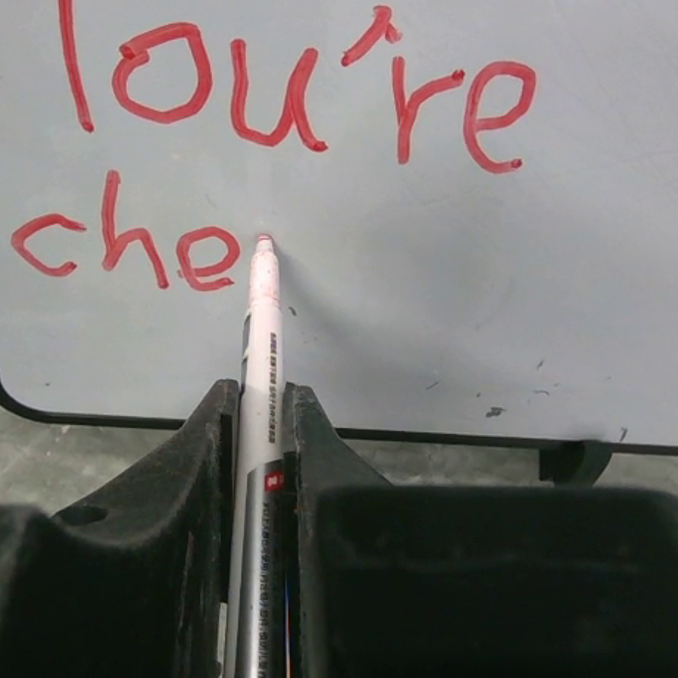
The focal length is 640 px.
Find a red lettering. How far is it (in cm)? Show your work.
Position in the image: (477, 125)
Edge pixels: (465, 110), (517, 120)
Apparent span = √((517 - 465)² + (120 - 110)²) = 53 px
Physical span ≈ 1.4 cm
Depth = focal length × physical span / apparent span = 640 × 1.4 / 53 = 16.9 cm
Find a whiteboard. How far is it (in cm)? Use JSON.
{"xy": [559, 166], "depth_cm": 17.3}
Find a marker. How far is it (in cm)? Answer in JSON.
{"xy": [256, 571], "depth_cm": 10.7}
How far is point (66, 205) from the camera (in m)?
0.173
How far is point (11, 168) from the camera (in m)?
0.165
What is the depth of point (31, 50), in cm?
14.6
